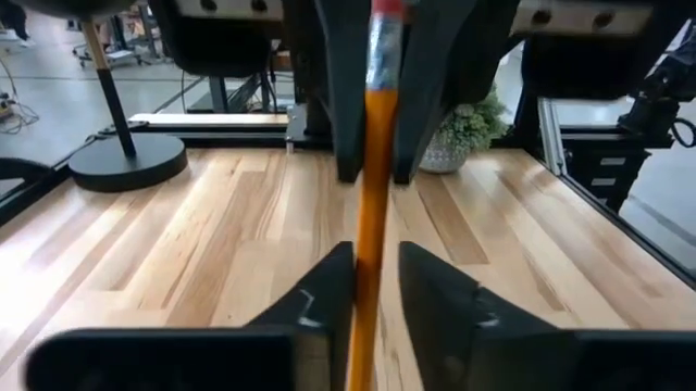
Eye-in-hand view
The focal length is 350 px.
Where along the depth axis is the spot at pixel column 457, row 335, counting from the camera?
Around 6.3 cm.
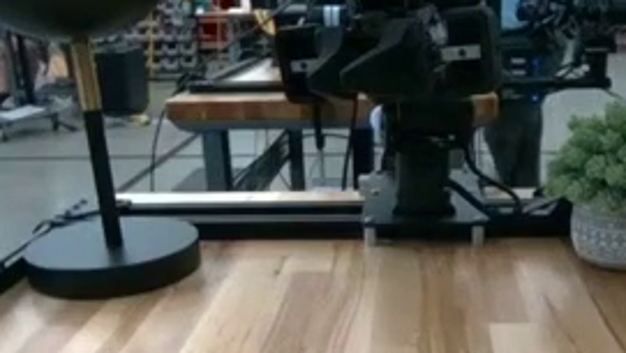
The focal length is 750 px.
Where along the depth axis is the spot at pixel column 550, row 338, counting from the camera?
Around 52.9 cm.
